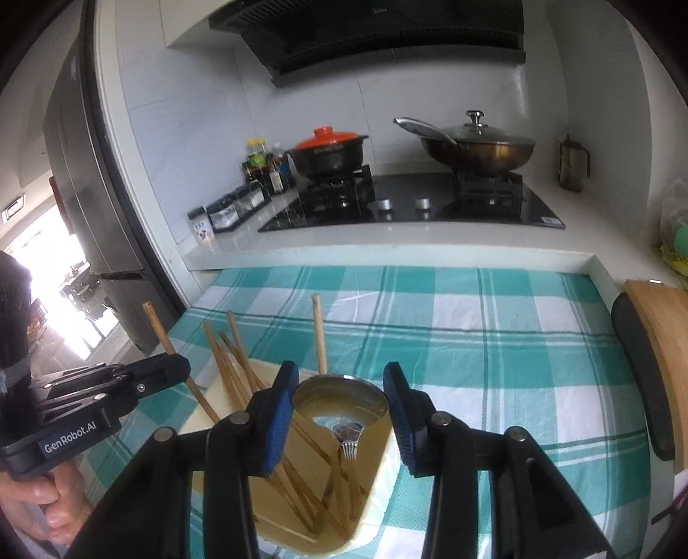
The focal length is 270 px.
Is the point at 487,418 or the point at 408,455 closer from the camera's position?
the point at 408,455

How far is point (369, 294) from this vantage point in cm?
45.8

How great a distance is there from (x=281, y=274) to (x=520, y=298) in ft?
1.552

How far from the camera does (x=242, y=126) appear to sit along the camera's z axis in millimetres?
865

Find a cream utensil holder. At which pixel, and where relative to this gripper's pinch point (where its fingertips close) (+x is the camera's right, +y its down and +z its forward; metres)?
(382, 482), offset (0.026, 0.078, 0.004)

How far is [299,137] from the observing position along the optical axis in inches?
36.22

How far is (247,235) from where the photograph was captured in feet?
2.245

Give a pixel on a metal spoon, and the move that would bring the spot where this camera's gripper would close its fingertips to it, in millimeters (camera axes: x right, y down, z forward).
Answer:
[339, 402], offset (-1, 10, -19)

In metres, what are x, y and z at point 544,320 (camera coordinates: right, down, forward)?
(0.317, 0.035, 0.318)

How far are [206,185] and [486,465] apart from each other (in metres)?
0.954

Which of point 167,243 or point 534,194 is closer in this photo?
point 534,194

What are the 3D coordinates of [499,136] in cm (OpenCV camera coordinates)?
(37.3, -37.6, 44.5)

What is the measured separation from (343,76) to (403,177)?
1.504ft

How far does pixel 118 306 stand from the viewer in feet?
3.733

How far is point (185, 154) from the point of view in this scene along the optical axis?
643 millimetres

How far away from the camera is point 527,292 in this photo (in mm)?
368

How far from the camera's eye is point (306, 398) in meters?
0.111

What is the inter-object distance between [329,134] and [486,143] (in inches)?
16.60

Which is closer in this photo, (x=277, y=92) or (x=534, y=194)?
(x=534, y=194)
